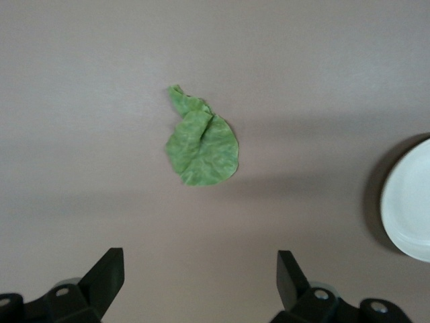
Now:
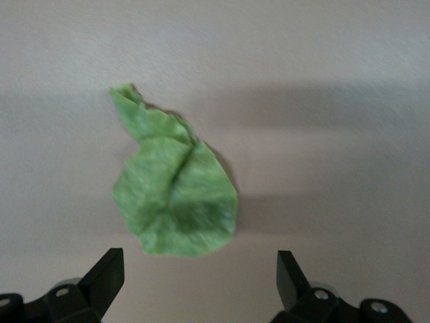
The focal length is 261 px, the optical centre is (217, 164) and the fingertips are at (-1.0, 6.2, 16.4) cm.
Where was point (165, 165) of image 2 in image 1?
[199, 127]
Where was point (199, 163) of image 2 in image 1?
[216, 126]
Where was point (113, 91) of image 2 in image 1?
[168, 88]
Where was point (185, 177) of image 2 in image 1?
[209, 135]
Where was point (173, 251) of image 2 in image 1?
[201, 182]
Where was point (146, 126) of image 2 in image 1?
[186, 106]
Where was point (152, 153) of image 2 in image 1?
[192, 119]
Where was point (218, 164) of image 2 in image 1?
[227, 125]
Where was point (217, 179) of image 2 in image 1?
[227, 134]
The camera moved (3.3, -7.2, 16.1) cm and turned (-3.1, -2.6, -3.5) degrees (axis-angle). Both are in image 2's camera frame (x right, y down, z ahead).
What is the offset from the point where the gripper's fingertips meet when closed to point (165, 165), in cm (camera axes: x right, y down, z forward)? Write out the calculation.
Same point in image 1: (199, 127)
Lens distortion: small
Without the rotation = (199, 127) rotated by (3.1, 2.6, 3.5) degrees = (213, 112)
Disparity in y = 112 − 165 = -53 px
Pixels from centre = 112 − 164 = -52 px
Depth = (focal length × move down − pixels from centre × move ahead) / disparity = (261 × (-7.2) − (-52) × 16.1) / (-53) = (-1879.2 − (-837.2)) / (-53) = -1042 / (-53) = 19.7 cm
Right of the camera = (x − centre x) × depth / focal length = (165 − 217) × 19.7 / 261 = -3.9 cm
Down from the camera = (y − centre y) × depth / focal length = (165 − 164) × 19.7 / 261 = 0.1 cm
Offset = (right, down, depth) − fingertips = (-3.9, 0.1, 19.7) − (-1.0, 6.2, 16.4) = (-2.9, -6.1, 3.3) cm
If I closed now, would that point be between the fingertips? no
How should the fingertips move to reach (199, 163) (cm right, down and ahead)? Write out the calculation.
Same point in image 1: (216, 126)
Lens distortion: small
Without the rotation = (216, 126) rotated by (3.1, 2.6, 3.5) degrees = (231, 112)
Disparity in y = 112 − 163 = -51 px
Pixels from centre = 112 − 164 = -52 px
Depth = (focal length × move down − pixels from centre × move ahead) / disparity = (261 × (-7.2) − (-52) × 16.1) / (-51) = (-1879.2 − (-837.2)) / (-51) = -1042 / (-51) = 20.4 cm
Right of the camera = (x − centre x) × depth / focal length = (199 − 217) × 20.4 / 261 = -1.4 cm
Down from the camera = (y − centre y) × depth / focal length = (163 − 164) × 20.4 / 261 = -0.1 cm
Offset = (right, down, depth) − fingertips = (-1.4, -0.1, 20.4) − (-1.0, 6.2, 16.4) = (-0.4, -6.3, 4.0) cm
If I closed now, would that point be between the fingertips? no
